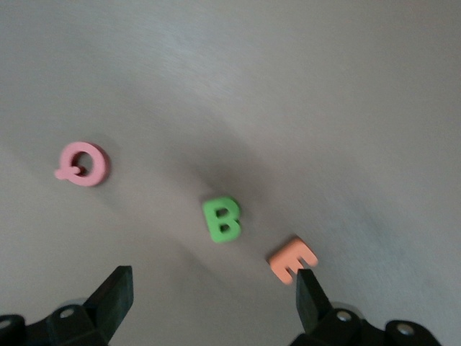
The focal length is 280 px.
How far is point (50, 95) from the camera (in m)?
0.198
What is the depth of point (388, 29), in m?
0.182
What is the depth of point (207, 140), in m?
0.199
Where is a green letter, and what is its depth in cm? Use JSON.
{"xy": [221, 212], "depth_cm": 20.5}
